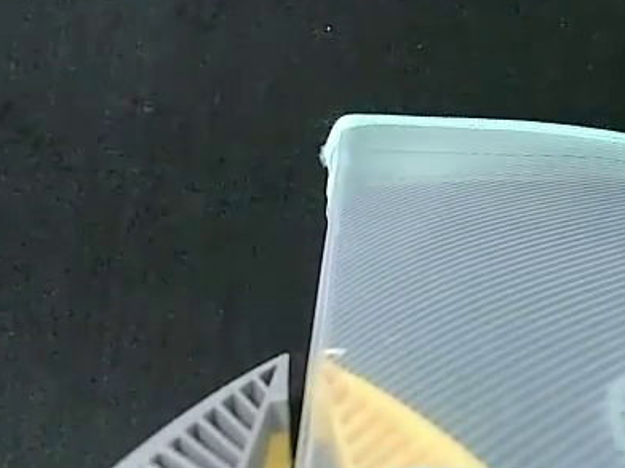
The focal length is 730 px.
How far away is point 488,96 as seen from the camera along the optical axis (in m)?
0.236

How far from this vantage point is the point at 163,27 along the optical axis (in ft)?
0.781

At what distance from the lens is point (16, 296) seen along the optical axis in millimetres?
243

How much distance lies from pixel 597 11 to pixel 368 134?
0.279ft

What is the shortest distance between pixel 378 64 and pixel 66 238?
11.6cm

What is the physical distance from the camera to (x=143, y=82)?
0.784 ft

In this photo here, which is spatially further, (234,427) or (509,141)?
(509,141)

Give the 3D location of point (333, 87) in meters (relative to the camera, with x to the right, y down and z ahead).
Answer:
(0.007, -0.048, 0.238)

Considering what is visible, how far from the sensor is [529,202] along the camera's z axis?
0.699 feet

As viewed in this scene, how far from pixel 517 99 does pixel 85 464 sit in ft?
0.614

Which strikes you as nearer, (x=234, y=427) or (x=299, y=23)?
(x=234, y=427)

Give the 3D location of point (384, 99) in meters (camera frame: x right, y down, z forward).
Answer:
(0.023, -0.044, 0.238)

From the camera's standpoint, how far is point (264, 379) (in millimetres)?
120

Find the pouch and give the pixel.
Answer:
[545,304]

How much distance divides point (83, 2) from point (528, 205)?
0.153m

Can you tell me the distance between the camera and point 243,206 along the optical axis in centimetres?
24.0

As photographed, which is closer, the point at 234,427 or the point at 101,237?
the point at 234,427

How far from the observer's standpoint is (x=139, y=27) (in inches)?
9.38
